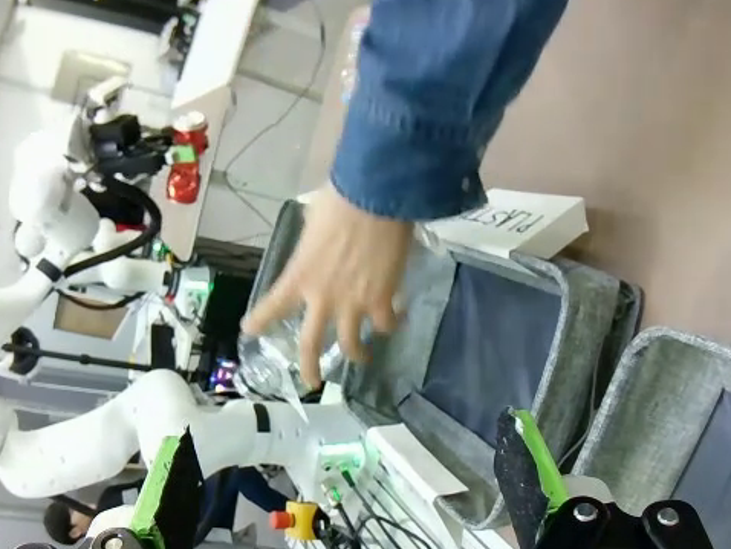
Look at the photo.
Q1. Is point (465, 81) in excess of 71 cm from the lens? (Y/N)
A1. N

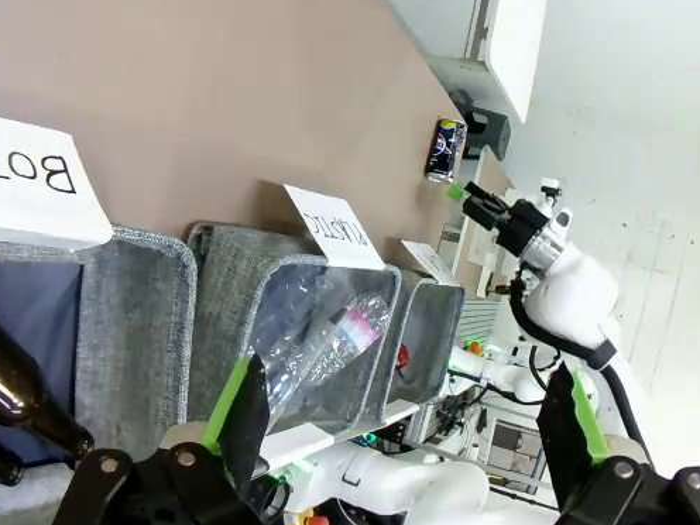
Q2. Is point (546, 140) in excess of 240 cm from the lens? (Y/N)
A2. Y

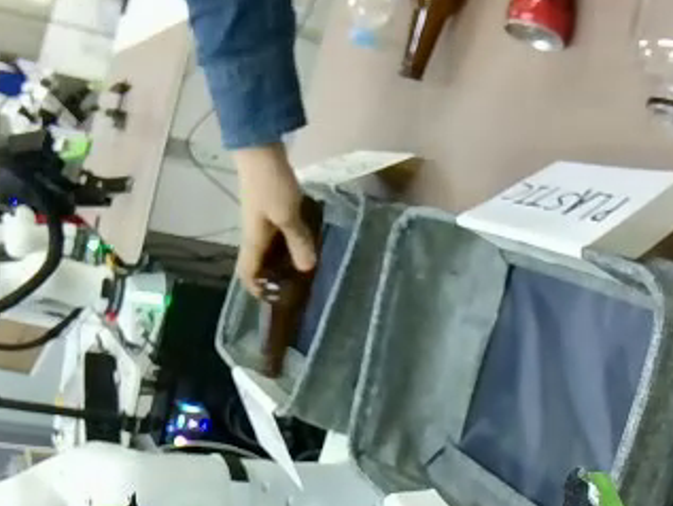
Q3. Is point (54, 45) in excess of 800 cm from the lens? (Y/N)
A3. N

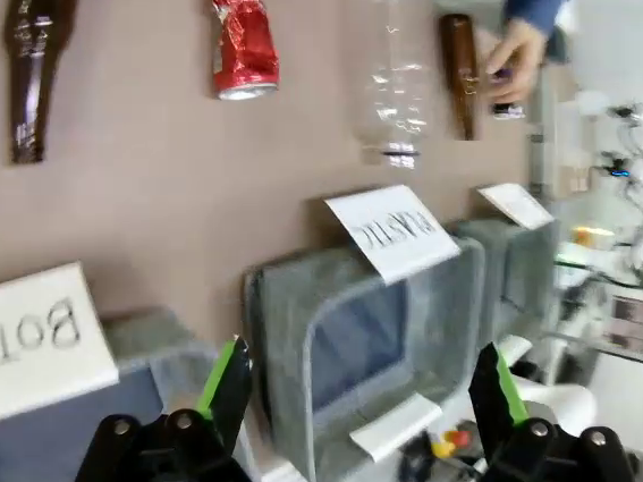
Q4. Is point (82, 256) in excess of 21 cm from the lens? (Y/N)
A4. Y

